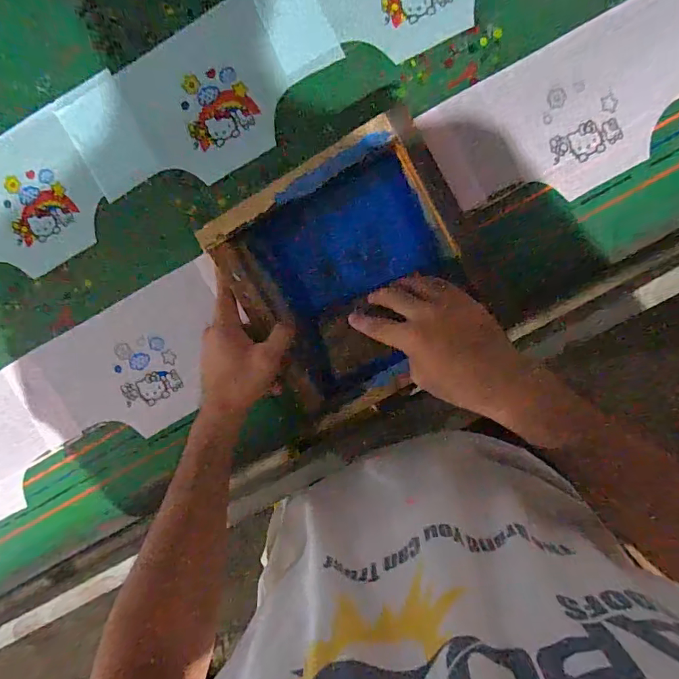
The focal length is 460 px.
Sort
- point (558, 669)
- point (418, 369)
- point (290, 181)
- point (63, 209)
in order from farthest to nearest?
point (63, 209)
point (290, 181)
point (418, 369)
point (558, 669)

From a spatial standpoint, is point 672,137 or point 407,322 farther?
point 672,137

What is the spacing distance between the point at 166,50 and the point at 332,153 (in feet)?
0.73

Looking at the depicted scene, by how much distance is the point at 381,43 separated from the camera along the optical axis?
483mm

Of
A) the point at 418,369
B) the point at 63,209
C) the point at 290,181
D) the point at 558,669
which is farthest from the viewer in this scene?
the point at 63,209

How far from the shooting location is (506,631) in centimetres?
23.7

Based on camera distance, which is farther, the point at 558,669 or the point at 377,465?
the point at 377,465

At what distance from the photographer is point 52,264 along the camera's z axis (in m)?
0.53

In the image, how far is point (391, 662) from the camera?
231 millimetres

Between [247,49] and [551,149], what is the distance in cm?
34.0

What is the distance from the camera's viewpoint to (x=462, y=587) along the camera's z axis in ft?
0.88

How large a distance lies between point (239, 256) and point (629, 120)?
42.6 centimetres

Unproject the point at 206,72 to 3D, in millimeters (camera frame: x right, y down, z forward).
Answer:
(-143, -288, 496)

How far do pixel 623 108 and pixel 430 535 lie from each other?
1.526ft

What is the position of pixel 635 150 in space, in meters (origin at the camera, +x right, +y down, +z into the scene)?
(0.309, -0.197, 0.480)

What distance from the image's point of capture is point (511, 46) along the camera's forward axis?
1.551 feet

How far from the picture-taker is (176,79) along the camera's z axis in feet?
1.63

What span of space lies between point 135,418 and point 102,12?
17.47 inches

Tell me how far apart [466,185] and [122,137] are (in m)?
0.38

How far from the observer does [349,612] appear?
271 millimetres

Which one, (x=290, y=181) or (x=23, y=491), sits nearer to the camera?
(x=290, y=181)

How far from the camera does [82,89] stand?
19.86 inches

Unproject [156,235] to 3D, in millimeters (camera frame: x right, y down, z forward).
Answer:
(-208, -117, 522)
